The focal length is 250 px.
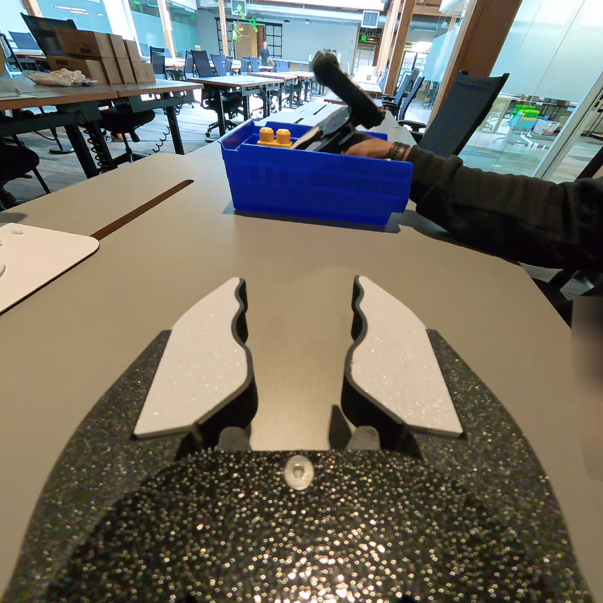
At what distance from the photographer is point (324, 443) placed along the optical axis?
0.579 ft

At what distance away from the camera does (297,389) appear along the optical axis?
8.06 inches

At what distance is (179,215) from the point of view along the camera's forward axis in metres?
0.403

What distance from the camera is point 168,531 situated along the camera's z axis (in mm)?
42

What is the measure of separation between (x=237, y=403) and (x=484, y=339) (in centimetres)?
28.3

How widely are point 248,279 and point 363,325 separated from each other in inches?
8.88

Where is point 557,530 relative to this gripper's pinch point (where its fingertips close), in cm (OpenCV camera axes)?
(4.7, 5.2, -9.8)

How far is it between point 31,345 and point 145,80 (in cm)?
296.3

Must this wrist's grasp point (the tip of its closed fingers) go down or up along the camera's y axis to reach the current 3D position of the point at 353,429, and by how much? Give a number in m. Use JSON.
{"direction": "down", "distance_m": 0.103}

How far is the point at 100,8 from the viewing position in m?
4.755

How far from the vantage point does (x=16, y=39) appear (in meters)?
3.776

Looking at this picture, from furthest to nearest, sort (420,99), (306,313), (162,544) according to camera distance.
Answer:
(420,99)
(306,313)
(162,544)

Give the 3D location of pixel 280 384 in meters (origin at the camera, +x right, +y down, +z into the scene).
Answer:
(-0.017, 0.068, 0.206)

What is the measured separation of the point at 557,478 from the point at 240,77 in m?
5.403

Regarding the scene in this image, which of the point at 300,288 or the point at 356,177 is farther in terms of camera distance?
the point at 356,177

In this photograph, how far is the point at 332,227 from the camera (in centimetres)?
41.5

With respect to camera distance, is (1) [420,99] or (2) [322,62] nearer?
(2) [322,62]

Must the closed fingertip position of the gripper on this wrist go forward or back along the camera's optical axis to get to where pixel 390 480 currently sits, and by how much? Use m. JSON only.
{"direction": "back", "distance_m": 0.095}

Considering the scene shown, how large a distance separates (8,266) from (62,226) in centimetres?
10.0

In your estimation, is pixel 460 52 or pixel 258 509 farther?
pixel 460 52

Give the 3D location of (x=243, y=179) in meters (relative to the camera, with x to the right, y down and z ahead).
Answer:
(-0.090, -0.189, 0.394)

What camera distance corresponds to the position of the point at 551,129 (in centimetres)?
323.5

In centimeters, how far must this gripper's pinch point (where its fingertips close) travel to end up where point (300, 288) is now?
15.4

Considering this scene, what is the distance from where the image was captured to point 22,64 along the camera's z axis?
3497 millimetres

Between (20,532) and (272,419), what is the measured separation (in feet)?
0.464

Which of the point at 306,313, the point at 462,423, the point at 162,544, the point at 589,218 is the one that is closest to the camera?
the point at 162,544

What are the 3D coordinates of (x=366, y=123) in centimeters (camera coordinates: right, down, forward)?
(10.3, -28.0, 39.8)
